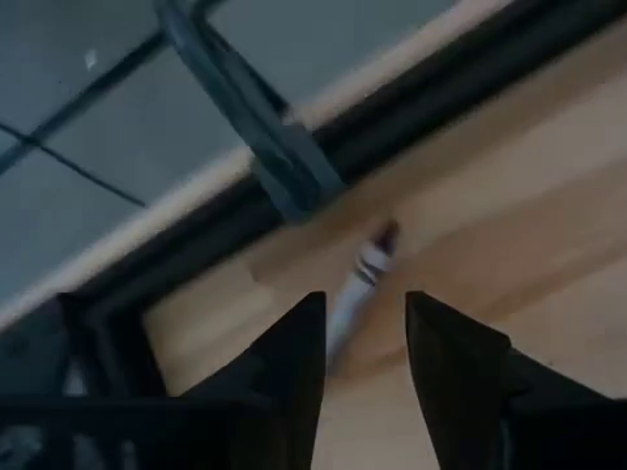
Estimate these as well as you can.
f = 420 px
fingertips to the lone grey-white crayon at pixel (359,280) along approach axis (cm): 4
